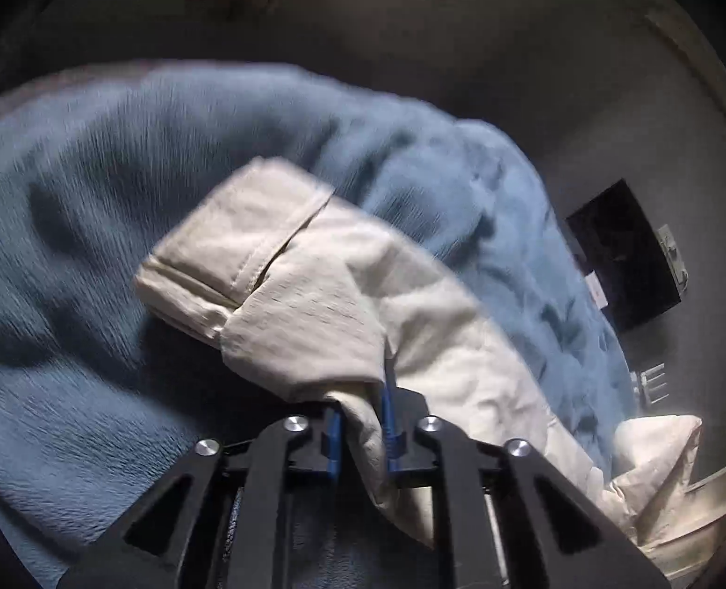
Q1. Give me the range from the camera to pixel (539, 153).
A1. ~1315 millimeters

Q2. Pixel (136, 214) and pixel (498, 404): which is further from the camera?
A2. pixel (498, 404)

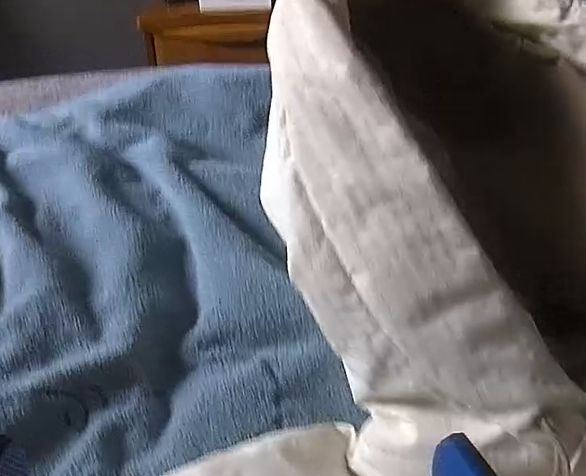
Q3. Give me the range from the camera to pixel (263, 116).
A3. ~428 millimeters

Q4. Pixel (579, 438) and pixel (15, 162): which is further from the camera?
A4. pixel (15, 162)

